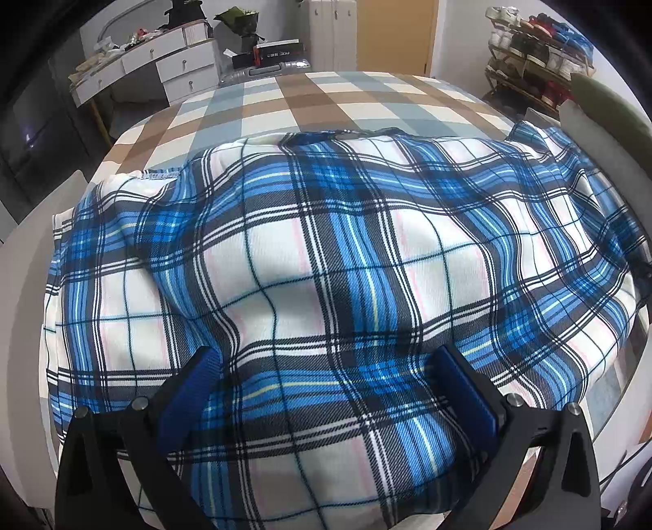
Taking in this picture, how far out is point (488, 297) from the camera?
108 mm

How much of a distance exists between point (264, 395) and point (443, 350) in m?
0.076

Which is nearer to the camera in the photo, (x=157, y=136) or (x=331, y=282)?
(x=331, y=282)

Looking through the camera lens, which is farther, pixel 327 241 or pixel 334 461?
pixel 327 241

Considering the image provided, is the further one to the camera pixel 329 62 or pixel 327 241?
pixel 329 62

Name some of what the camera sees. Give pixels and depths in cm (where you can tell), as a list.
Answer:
- shoe rack (538, 45)
- white dresser (163, 61)
- silver suitcase (269, 69): 88.0 cm

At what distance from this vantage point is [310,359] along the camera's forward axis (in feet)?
0.316

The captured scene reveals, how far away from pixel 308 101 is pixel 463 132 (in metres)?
0.230

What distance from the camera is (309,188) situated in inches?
4.21

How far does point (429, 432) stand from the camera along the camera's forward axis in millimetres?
73

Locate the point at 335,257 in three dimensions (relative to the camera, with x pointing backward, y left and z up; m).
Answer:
(-0.097, -0.004, 0.008)

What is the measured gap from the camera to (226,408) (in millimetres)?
89

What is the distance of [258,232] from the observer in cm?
9.7

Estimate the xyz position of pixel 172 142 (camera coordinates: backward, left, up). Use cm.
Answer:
(-26.3, 21.1, 18.6)

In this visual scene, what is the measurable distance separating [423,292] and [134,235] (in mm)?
149

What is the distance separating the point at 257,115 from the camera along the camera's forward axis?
28.9cm

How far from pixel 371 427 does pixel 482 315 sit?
79mm

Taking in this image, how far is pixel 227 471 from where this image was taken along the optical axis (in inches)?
2.72
